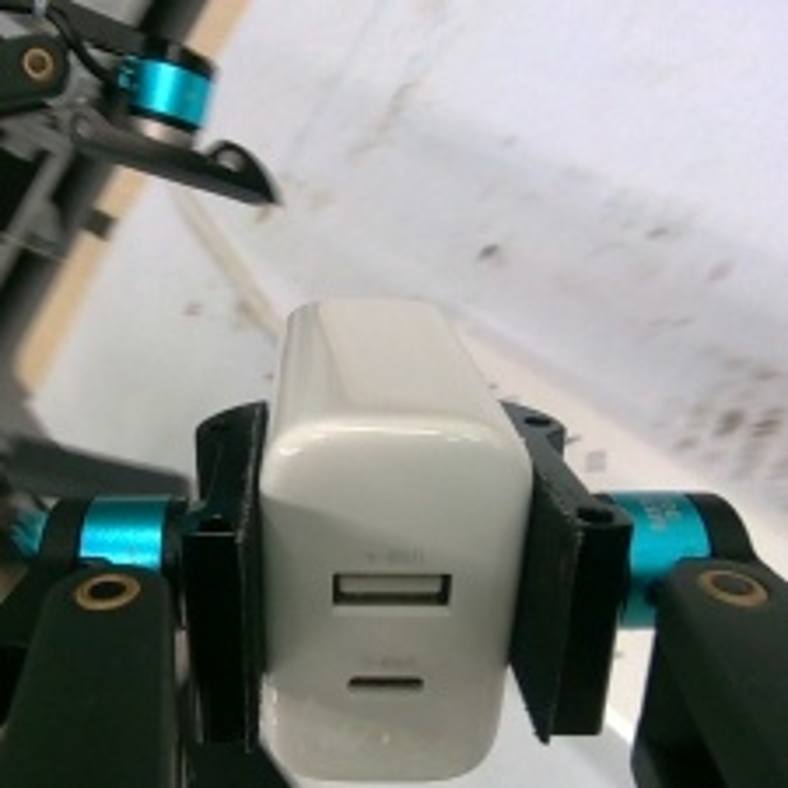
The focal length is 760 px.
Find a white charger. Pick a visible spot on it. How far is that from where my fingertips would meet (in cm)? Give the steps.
Where the fingertips would meet: pixel (353, 463), depth ≈ 11.2 cm
White charger: pixel (394, 485), depth ≈ 8.1 cm
Forward = object depth − fingertip depth = 8.1 − 11.2 = -3.1 cm
Right of the fingertips ≈ 0.2 cm
Down from the fingertips ≈ 0.0 cm
Total distance = √(forward² + right² + down²) = √((-3.1)² + 0.2² + 0.0²) = 3.1 cm
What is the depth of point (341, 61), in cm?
46.3
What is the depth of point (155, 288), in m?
0.527
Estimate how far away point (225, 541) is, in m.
0.077
